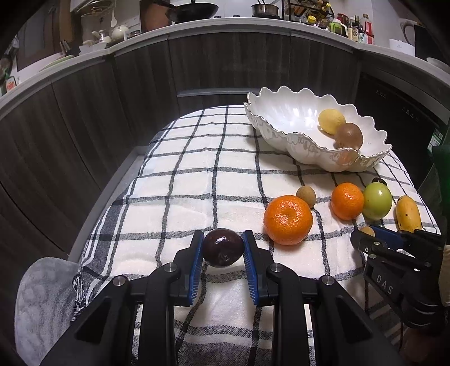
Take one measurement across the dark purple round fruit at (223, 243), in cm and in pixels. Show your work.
Real size ≈ 2.6 cm
Edges: (223, 228), (223, 267)
Size in the image = 267 - 228 = 39 px
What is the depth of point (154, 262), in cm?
15.2
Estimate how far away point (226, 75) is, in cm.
72.3
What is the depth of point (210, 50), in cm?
62.8
